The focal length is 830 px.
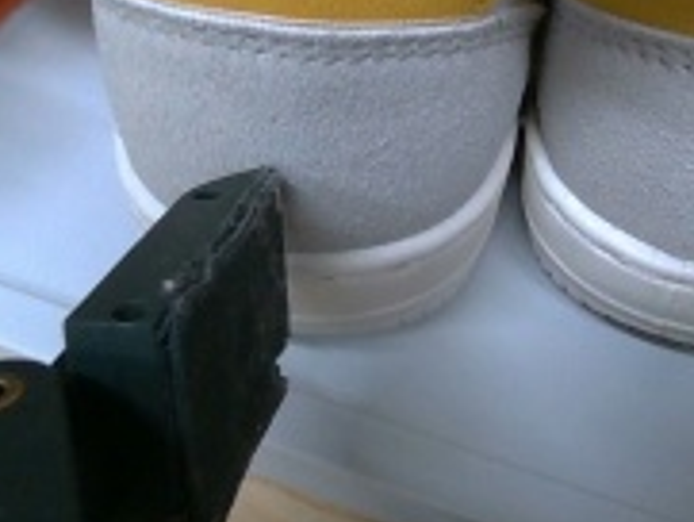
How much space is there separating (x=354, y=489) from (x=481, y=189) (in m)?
0.05

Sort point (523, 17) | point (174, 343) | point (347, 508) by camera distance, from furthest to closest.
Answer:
point (347, 508)
point (523, 17)
point (174, 343)

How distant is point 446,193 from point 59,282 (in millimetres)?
68

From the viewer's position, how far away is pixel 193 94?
0.10 m

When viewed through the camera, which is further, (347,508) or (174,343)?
(347,508)

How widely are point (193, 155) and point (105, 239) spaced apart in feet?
0.15

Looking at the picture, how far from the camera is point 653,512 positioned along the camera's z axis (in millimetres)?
111

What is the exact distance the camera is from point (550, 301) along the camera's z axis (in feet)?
0.43

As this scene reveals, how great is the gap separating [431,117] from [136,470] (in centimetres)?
5.3

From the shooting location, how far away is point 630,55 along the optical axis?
0.293ft

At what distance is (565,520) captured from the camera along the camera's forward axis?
11.1cm

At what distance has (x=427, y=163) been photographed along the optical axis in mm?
99

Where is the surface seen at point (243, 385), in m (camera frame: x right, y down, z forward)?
(-0.010, 0.012, 0.084)

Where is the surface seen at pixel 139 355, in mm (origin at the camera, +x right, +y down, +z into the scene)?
(-16, 7, 69)

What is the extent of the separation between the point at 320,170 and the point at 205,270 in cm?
2.6

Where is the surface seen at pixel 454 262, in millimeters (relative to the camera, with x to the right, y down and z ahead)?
(15, 0, 117)

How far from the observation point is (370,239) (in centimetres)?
10.3

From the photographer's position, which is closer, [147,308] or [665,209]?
[147,308]

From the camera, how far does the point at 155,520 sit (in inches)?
2.93

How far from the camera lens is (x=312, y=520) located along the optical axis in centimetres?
12.4

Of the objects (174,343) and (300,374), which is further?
(300,374)

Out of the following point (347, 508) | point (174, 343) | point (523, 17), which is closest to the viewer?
point (174, 343)

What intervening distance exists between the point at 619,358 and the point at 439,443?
3.1 centimetres
